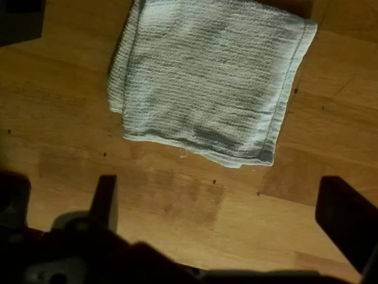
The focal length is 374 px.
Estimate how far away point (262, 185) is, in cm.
53.4
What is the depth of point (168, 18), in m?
0.45
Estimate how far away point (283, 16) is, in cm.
44.3
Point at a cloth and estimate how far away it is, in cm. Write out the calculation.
Pixel: (210, 75)
Opposite edges: (117, 47), (288, 100)
Span in pixels = sqrt((288 - 117)**2 + (100 - 47)**2) = 179 px
Physical span ~ 22.9 cm
Distance from the camera = focal length * physical span / span in pixels = 374 * 22.9 / 179 = 47.8 cm
